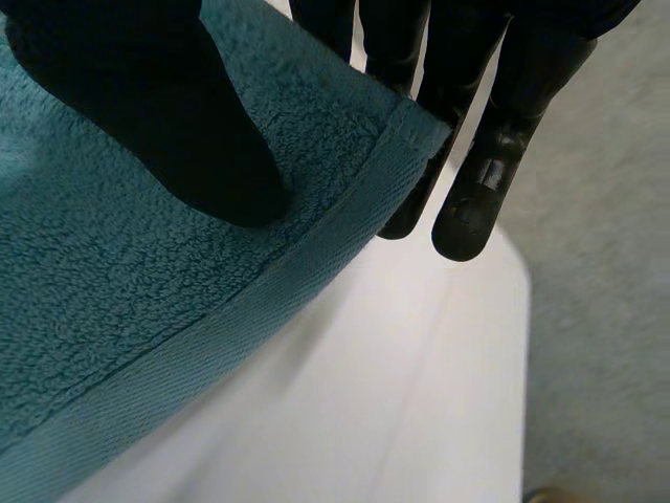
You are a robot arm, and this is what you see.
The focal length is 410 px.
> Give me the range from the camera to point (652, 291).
It's roughly 0.551 meters from the lens.
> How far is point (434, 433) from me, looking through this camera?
About 0.267 meters from the camera.
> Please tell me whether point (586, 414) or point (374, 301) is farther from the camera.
The farther one is point (586, 414).
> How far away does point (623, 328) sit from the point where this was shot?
Roughly 0.591 meters.
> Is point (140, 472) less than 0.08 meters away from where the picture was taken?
no
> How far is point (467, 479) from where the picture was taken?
0.268 meters, roughly.
